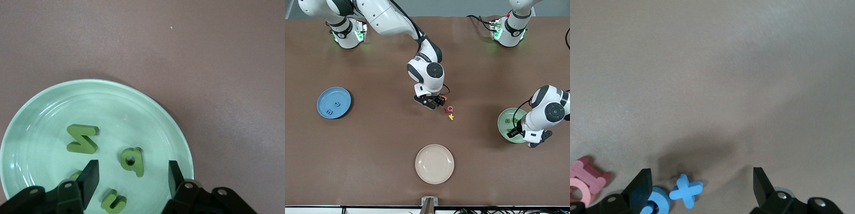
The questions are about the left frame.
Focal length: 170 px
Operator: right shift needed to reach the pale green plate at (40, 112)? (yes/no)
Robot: No.
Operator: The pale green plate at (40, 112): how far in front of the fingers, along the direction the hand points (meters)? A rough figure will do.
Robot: 0.02 meters.
